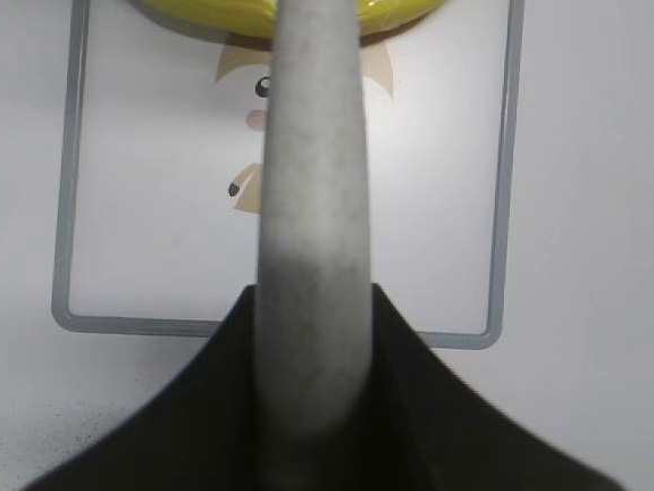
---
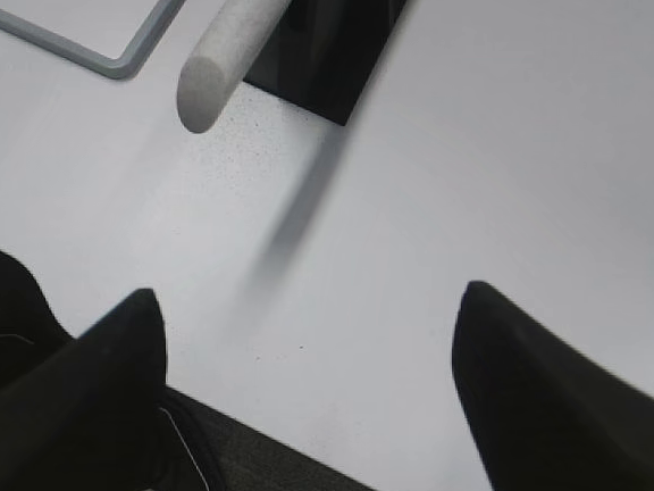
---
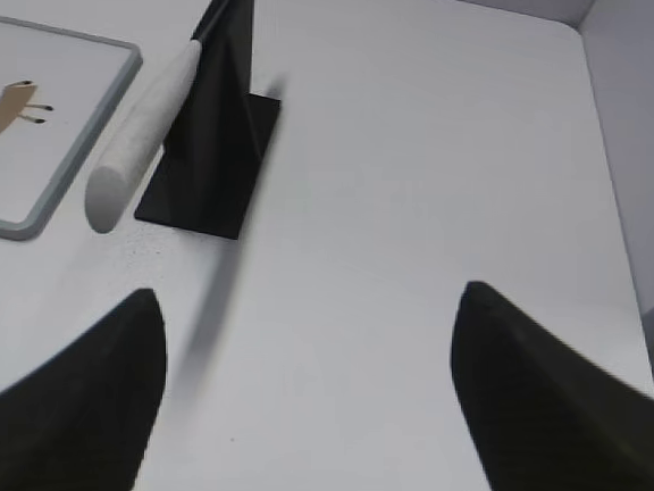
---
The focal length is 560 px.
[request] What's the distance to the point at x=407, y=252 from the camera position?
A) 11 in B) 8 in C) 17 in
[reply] C)
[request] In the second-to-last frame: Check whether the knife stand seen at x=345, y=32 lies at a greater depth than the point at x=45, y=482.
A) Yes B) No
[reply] A)
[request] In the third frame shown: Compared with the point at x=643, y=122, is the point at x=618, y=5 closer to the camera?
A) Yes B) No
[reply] B)
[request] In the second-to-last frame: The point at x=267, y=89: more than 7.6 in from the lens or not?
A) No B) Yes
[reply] B)
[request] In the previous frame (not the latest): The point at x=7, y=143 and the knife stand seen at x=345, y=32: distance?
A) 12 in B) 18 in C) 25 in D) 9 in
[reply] D)
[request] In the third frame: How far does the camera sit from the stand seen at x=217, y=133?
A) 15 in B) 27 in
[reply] A)
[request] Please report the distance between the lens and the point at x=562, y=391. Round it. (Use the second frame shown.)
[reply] 3 in
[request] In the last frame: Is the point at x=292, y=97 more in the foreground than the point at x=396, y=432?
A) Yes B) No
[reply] B)
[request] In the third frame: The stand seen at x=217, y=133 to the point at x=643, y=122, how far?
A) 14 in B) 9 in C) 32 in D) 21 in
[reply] A)
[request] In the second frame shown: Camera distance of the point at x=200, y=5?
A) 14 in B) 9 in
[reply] A)
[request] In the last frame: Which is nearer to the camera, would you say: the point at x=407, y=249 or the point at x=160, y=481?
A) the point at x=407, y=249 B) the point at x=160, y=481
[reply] B)
